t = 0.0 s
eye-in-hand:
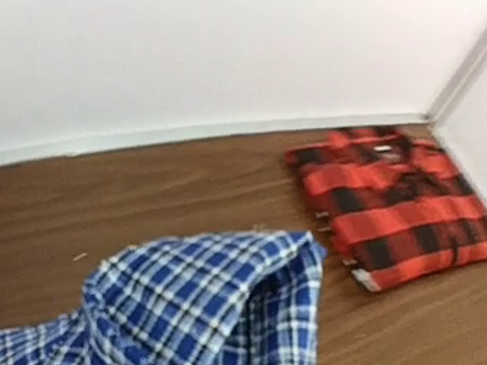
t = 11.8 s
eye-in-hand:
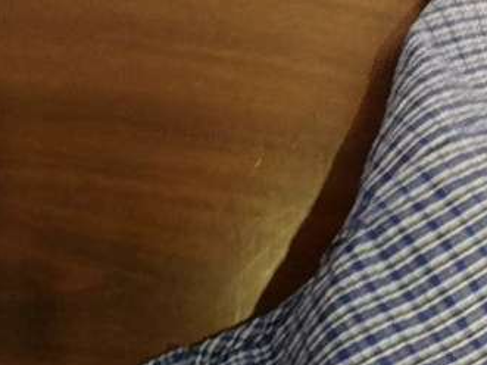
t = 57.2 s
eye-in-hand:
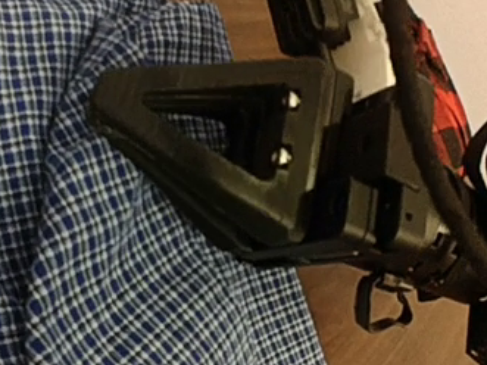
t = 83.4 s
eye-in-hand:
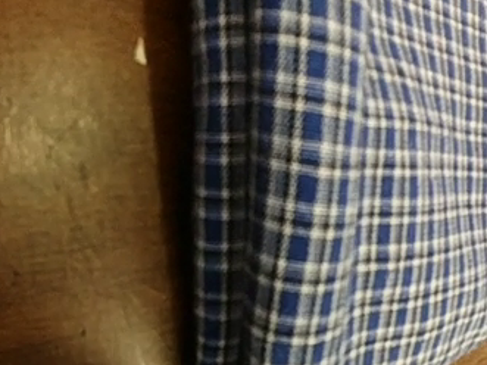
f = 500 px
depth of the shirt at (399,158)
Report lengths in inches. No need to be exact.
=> 4 inches
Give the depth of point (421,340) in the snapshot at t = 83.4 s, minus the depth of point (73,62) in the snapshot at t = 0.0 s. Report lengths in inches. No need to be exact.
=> -15 inches
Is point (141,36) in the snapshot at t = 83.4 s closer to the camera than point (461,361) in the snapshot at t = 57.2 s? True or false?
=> True
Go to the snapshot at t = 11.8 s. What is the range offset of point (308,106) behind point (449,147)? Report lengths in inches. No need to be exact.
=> 2 inches
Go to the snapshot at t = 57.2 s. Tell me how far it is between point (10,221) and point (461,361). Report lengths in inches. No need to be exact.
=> 15 inches
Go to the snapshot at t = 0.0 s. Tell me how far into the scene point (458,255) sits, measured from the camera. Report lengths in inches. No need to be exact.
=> 24 inches
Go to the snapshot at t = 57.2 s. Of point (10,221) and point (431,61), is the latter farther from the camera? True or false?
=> True
